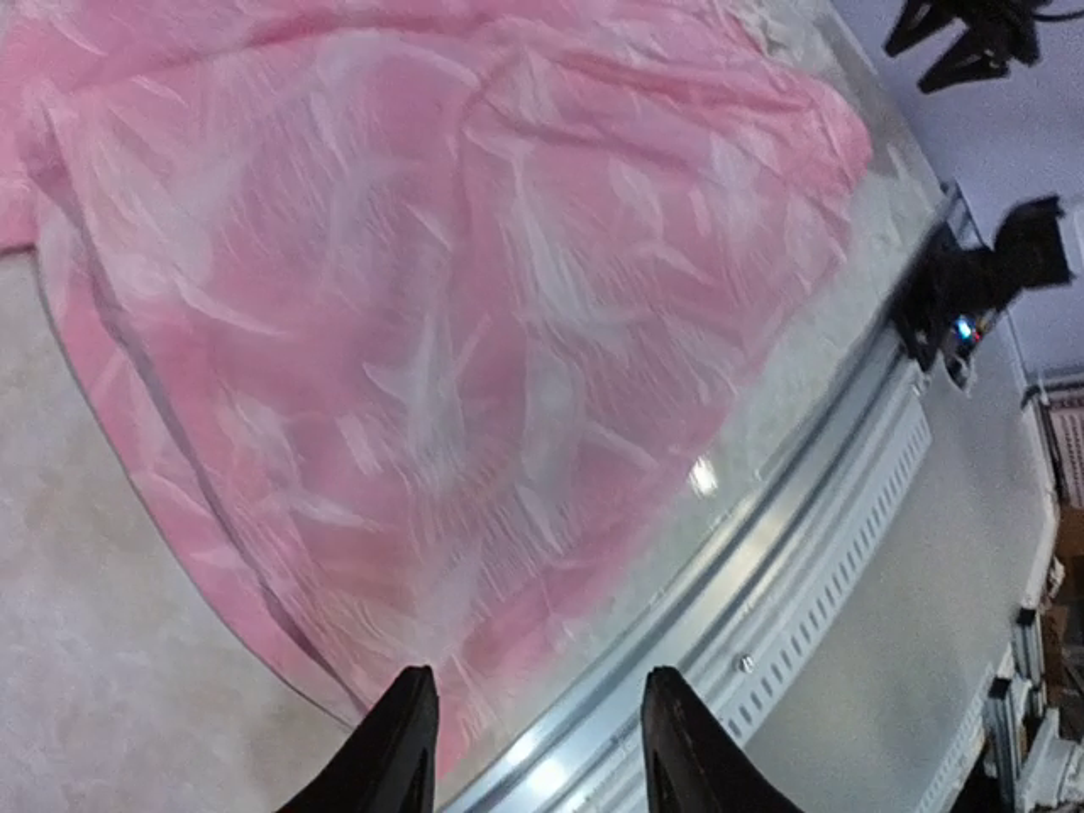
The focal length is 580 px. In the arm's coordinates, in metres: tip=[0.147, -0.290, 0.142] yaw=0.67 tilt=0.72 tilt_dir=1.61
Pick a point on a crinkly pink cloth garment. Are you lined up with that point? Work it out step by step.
Crinkly pink cloth garment: at (419, 280)
Going straight down, the gripper lands at: (375, 570)
Gap right in the picture ≈ 0.016 m
Gap up in the picture ≈ 0.121 m
Picture right, in the arm's axes = (cos(yaw), sin(yaw)) = (cos(0.67), sin(0.67)) = (0.784, 0.621)
Picture up, in the arm's axes = (-sin(yaw), cos(yaw)) = (-0.621, 0.784)
Move = gap right · picture right + gap up · picture up = 0.016 · (0.784, 0.621) + 0.121 · (-0.621, 0.784) = (-0.063, 0.105) m
Target = tip + move = (0.147, -0.290) + (-0.063, 0.105) = (0.084, -0.185) m
Distance to move = √((-0.063)² + 0.105²) = 0.122 m
Lined up (within 0.02 m)? 0.122 ≥ 0.02, so no
